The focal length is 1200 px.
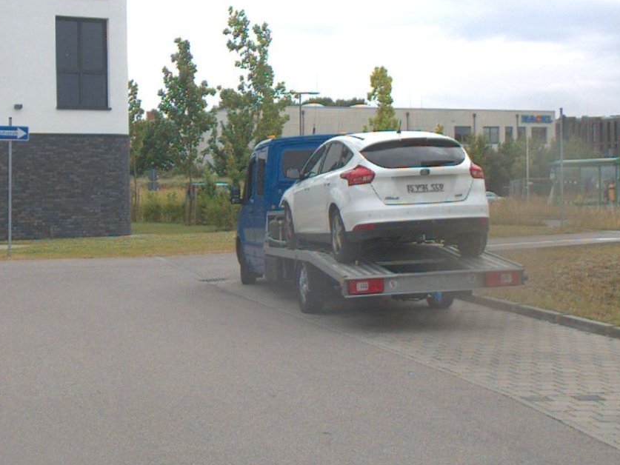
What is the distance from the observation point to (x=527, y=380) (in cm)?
1004

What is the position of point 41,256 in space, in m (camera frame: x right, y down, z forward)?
(-5.90, 0.52, 25.94)

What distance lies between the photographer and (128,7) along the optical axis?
3523cm

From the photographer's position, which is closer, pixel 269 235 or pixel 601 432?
pixel 601 432

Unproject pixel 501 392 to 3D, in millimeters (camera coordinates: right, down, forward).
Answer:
(1436, 1153, 9348)

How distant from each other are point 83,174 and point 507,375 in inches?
993

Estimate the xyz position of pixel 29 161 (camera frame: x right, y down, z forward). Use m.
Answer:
(-7.94, -1.89, 33.24)

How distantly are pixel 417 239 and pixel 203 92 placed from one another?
2586cm

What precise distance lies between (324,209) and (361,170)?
1067 mm

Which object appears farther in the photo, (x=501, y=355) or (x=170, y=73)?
(x=170, y=73)

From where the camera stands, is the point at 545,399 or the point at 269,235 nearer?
the point at 545,399

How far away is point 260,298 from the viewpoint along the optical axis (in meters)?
17.4

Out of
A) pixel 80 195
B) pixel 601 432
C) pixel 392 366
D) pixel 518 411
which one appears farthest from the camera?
pixel 80 195

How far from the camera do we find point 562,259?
22.3 metres

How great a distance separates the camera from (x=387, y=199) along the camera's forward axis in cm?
1362

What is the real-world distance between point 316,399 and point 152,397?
1.21 meters

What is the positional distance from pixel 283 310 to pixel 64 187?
19.4 m

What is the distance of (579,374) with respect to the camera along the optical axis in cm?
1053

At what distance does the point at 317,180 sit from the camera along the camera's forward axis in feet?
50.0

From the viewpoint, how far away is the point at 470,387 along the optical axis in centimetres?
965

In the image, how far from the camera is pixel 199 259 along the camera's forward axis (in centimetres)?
2522

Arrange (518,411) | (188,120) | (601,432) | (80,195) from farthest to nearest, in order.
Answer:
(188,120), (80,195), (518,411), (601,432)

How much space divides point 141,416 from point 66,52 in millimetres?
27619
